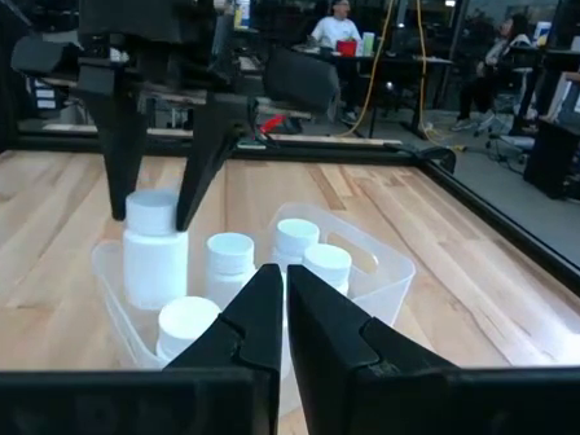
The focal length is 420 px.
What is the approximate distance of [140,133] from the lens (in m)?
0.262

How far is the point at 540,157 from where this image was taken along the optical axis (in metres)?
3.532

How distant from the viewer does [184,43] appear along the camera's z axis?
0.190 meters

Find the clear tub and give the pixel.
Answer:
[385,281]

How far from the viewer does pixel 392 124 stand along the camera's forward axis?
4528 mm

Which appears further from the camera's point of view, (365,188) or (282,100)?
(365,188)

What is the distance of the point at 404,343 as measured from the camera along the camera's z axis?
6.8 centimetres

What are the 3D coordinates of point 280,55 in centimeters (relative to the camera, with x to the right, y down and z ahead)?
(-0.6, -8.6, 22.3)

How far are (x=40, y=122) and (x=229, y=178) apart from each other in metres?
0.401

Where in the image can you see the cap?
(153, 215)

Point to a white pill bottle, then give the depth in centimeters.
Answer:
(154, 258), 24.8 centimeters

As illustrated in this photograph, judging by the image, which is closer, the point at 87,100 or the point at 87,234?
the point at 87,100

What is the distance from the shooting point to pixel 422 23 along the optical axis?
4069 mm

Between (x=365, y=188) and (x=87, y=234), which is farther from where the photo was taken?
(x=365, y=188)

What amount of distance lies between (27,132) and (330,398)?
2.659ft

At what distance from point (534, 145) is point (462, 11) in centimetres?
144.4

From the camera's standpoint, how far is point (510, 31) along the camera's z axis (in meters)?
3.976

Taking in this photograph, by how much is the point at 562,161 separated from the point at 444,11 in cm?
177.6

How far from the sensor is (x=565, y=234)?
2824 millimetres

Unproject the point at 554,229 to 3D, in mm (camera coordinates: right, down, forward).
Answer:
(1714, 80, 2892)
